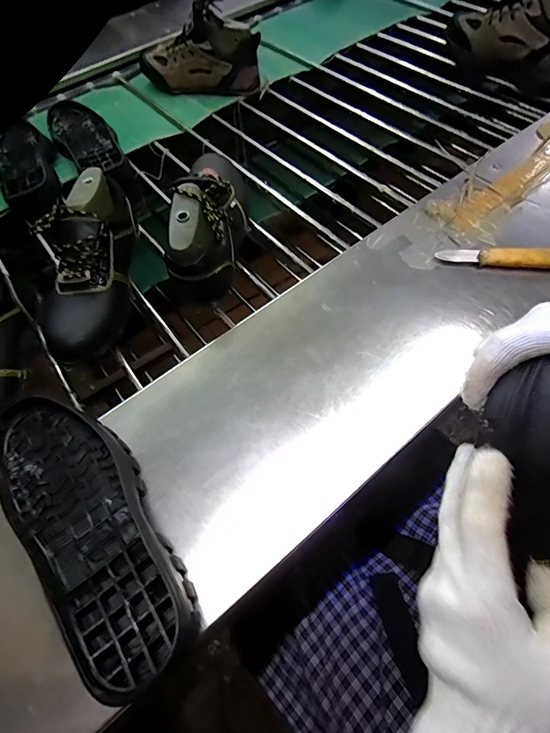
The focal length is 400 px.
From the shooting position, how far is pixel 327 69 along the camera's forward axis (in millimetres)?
846

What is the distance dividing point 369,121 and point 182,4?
2.406 feet

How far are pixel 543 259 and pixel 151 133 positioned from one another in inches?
28.47

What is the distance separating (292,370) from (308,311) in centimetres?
8.4

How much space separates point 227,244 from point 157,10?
97.6 centimetres

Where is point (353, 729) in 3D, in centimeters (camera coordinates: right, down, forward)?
(7.5, 34.5, 37.8)

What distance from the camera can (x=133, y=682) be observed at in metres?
0.289

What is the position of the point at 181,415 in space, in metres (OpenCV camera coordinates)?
(-0.099, 0.052, 0.423)

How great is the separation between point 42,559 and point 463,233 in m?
0.595

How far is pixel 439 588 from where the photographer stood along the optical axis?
250 millimetres

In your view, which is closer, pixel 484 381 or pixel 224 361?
pixel 484 381

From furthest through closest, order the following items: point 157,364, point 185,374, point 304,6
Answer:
point 304,6, point 157,364, point 185,374

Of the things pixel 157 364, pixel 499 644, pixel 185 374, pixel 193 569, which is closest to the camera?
pixel 499 644

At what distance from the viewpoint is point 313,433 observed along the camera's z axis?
0.401m

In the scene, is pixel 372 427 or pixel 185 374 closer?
pixel 372 427

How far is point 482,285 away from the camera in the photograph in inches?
18.66

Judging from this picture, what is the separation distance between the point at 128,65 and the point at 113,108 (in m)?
0.146

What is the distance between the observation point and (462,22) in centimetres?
75.7

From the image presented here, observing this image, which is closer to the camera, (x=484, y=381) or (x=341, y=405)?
(x=484, y=381)

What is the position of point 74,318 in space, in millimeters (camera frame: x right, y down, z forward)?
(-240, -57, 480)

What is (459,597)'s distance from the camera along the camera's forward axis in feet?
0.769

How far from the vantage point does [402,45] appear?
899mm

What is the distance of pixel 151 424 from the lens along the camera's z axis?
42.1 cm
